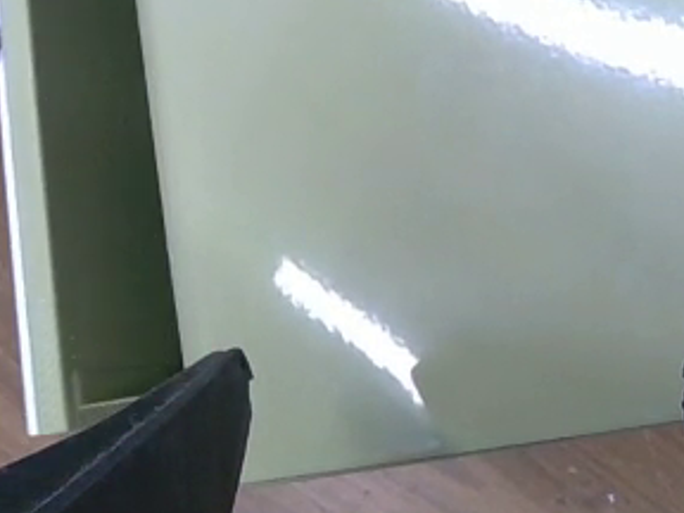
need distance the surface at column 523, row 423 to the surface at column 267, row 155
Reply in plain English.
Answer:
Around 7.6 cm.
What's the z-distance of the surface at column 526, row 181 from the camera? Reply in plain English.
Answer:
Approximately 16.7 cm.
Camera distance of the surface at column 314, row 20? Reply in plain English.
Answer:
The depth is 19.2 cm.
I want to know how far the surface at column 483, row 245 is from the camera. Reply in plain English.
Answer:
Roughly 17.0 cm.
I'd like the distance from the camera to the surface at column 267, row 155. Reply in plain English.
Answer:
Roughly 19.6 cm.
